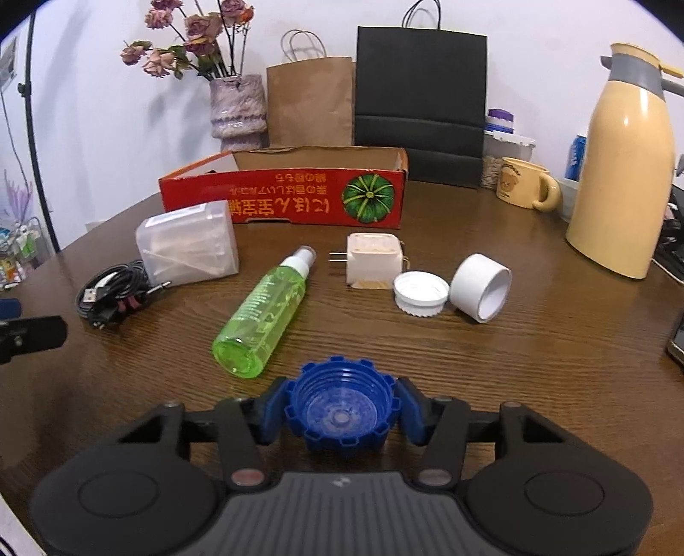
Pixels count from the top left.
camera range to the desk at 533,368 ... 18.2 cm
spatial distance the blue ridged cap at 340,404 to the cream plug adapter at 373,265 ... 13.6 cm
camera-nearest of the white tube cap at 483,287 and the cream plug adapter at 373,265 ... the white tube cap
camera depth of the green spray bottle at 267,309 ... 18.7 cm
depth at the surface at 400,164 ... 41.2 cm
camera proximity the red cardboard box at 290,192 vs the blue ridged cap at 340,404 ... the blue ridged cap
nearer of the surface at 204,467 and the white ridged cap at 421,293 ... the surface at 204,467
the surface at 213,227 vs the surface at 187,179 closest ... the surface at 213,227
